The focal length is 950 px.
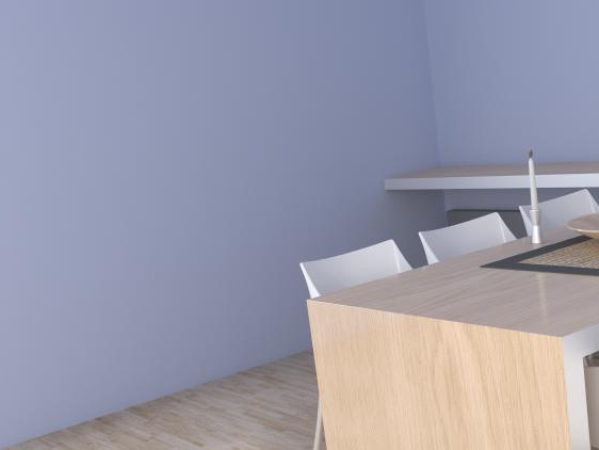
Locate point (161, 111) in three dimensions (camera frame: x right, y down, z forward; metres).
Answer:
(-0.68, -0.55, 4.64)

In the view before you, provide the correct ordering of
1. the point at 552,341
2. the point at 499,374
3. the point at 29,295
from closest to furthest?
the point at 552,341 < the point at 499,374 < the point at 29,295

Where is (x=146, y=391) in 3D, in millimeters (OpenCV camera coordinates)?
(-759, 827, 4620)

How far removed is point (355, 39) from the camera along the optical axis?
535 cm

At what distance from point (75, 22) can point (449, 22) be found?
222 cm

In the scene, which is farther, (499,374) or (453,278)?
(453,278)

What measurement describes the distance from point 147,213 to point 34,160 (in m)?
0.62

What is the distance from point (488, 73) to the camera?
536 centimetres

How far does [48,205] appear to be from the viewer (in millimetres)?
4304

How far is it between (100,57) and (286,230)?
1.36 m

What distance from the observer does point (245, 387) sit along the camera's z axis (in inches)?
183

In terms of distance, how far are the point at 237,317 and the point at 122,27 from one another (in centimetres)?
157

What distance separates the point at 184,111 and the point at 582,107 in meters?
2.01

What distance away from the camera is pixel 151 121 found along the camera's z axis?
4.61 meters

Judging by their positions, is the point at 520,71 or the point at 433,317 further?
the point at 520,71

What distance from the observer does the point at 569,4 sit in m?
4.87

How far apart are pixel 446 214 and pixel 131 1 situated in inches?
92.2

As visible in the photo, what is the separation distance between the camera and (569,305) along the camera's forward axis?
2.54 metres

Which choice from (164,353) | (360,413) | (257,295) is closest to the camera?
(360,413)

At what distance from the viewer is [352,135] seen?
17.6 feet

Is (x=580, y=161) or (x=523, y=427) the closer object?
(x=523, y=427)

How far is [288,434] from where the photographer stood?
12.8 feet

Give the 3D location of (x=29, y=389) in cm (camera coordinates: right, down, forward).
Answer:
(-124, 76, 426)
